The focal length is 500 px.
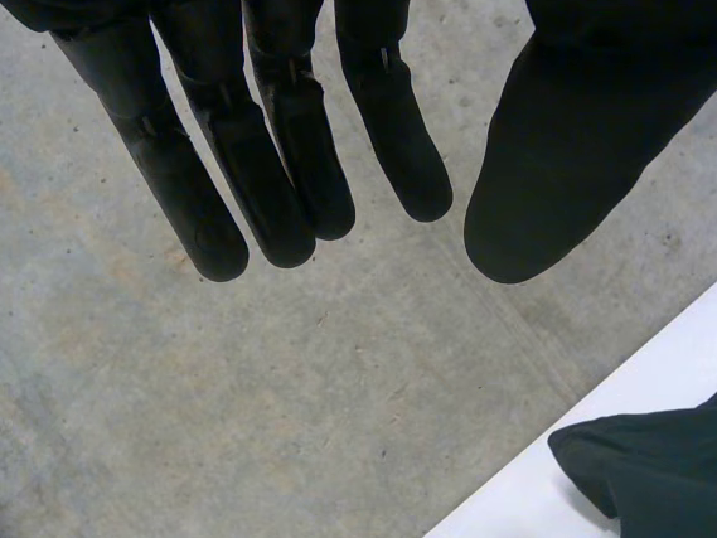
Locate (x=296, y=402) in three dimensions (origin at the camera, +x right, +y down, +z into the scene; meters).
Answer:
(-0.067, 0.146, 0.536)

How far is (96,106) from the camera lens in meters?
0.526

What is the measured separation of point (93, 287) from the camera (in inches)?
20.40

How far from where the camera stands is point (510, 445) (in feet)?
1.832

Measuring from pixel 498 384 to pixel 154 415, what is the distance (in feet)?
1.243

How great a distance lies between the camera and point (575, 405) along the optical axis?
0.567 meters

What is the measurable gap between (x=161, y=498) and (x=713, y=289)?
66.9 centimetres

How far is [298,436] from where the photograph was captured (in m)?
0.535

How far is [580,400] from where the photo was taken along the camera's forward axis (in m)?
0.569

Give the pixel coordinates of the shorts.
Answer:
(671, 475)

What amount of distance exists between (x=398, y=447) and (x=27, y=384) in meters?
0.400

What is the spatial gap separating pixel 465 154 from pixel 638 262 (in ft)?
0.798

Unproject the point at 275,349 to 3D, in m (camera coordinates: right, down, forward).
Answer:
(-0.090, 0.088, 0.536)

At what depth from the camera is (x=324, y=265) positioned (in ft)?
1.788

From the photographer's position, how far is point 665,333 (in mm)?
569
